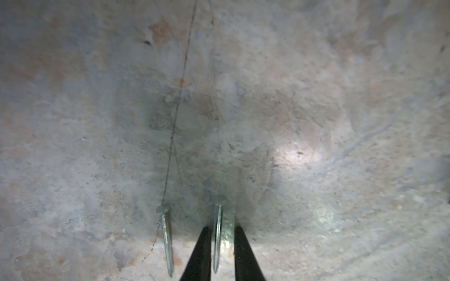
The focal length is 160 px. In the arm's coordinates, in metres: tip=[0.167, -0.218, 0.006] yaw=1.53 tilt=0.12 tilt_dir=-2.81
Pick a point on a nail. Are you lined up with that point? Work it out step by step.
Nail: at (217, 238)
Going straight down, the gripper lands at: (222, 232)
Offset right in the image ≈ -0.003 m
Offset up in the image ≈ -0.004 m
Image right, in the arm's axes = (cos(yaw), sin(yaw)) = (cos(1.53), sin(1.53)) = (0.041, 0.999)
Image up, in the arm's axes = (-sin(yaw), cos(yaw)) = (-0.999, 0.041)
Move = offset right × image right + offset up × image up = -0.003 × (0.041, 0.999) + (-0.004) × (-0.999, 0.041) = (0.004, -0.003) m
Target = tip + move = (0.167, -0.218) + (0.004, -0.003) = (0.171, -0.221) m
Distance to move = √(0.004² + (-0.003)²) = 0.005 m
Lined up (within 0.02 m)? 0.005 < 0.02, so yes
